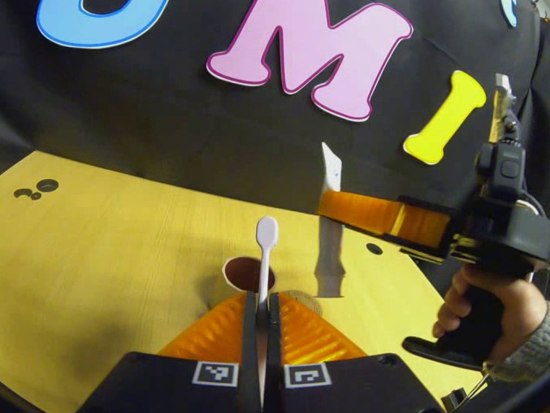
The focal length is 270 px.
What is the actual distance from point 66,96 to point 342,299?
72.7 centimetres

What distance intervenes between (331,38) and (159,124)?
390mm

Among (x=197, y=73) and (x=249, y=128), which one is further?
(x=249, y=128)

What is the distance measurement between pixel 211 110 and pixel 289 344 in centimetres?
47.1

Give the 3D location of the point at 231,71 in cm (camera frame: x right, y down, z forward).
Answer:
(-7.7, -27.2, 40.0)

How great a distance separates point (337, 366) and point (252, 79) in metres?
0.48

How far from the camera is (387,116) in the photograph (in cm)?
52.2

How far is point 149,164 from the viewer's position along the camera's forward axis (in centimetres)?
53.2

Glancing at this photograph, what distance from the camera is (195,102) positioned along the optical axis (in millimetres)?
436

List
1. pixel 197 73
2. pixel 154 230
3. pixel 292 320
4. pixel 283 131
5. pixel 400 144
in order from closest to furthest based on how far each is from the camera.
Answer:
pixel 292 320 < pixel 197 73 < pixel 154 230 < pixel 283 131 < pixel 400 144

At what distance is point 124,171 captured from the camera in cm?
53.6

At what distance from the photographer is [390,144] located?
578 millimetres

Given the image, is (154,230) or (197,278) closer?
(197,278)

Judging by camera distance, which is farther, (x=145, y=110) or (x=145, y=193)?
(x=145, y=193)

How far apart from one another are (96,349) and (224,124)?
0.49m

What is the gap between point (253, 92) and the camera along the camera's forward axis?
1.447ft

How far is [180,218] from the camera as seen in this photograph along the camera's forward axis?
1.689 ft

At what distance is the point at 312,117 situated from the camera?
0.50 meters

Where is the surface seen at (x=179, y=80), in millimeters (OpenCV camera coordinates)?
(-175, -257, 397)

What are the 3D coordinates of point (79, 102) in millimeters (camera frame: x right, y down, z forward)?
(-400, -227, 378)

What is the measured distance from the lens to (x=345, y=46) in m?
0.40

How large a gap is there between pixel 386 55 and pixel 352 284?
0.55 metres

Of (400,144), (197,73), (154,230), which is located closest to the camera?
(197,73)
